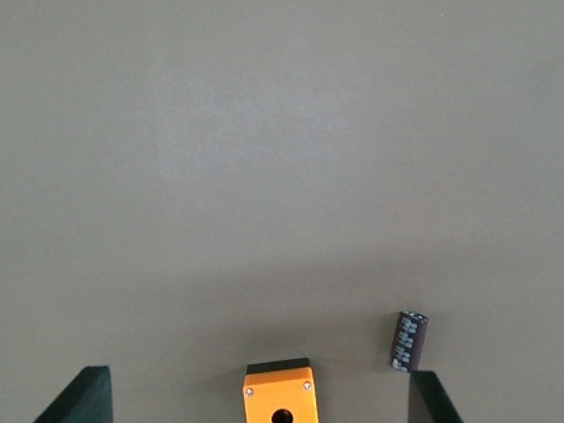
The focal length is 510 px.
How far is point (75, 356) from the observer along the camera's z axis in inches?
22.68

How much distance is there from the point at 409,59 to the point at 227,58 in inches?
7.97

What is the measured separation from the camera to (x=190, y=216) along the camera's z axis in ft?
1.86

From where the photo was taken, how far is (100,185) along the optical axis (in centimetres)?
56.3

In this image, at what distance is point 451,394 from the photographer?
0.58 meters

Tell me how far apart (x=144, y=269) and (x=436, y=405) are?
484 mm

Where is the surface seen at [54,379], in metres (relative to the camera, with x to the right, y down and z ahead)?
(-0.254, 0.188, 0.577)

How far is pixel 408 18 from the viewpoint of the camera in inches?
21.81

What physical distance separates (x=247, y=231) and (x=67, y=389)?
17.04 inches

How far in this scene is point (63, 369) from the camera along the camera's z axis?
1.893ft

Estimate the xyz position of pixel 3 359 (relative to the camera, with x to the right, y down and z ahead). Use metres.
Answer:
(-0.310, 0.165, 0.575)

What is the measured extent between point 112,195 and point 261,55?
226 millimetres

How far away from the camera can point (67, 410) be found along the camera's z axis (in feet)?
0.41

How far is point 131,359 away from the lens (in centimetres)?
57.7

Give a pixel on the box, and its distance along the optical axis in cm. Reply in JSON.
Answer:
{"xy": [283, 417], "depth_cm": 54.1}
